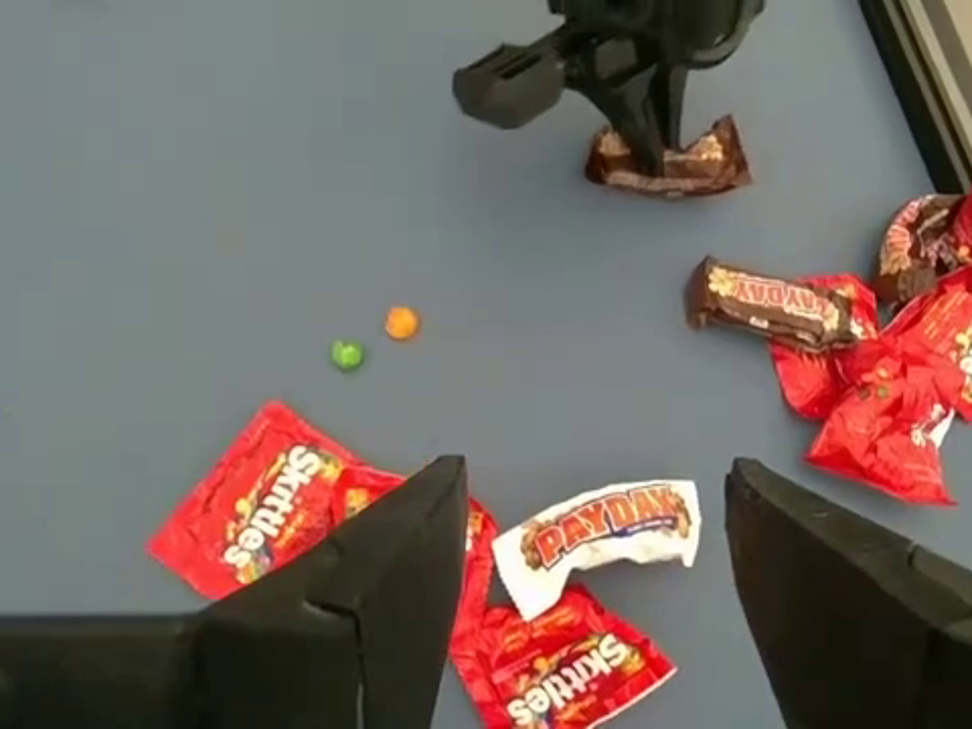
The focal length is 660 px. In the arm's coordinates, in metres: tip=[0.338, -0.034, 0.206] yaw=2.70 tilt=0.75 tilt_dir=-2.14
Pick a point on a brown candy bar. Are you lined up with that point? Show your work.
Brown candy bar: at (794, 312)
Spot straight below the gripper: (515, 572)
Offset right in the picture ≈ 0.148 m
Offset up in the picture ≈ 0.134 m
Picture right, in the arm's axes = (cos(yaw), sin(yaw)) = (cos(2.70), sin(2.70)) = (-0.904, 0.427)
Picture up, in the arm's axes = (-sin(yaw), cos(yaw)) = (-0.427, -0.904)
Move = offset right * picture right + offset up * picture up = 0.148 * (-0.904, 0.427) + 0.134 * (-0.427, -0.904) = (-0.191, -0.058) m
Goal = tip + move = (0.338, -0.034) + (-0.191, -0.058) = (0.147, -0.092) m
Length of the move = sqrt((-0.191)^2 + (-0.058)^2) = 0.200 m
Lined up (within 0.02 m)? 0.200 >= 0.02, so no
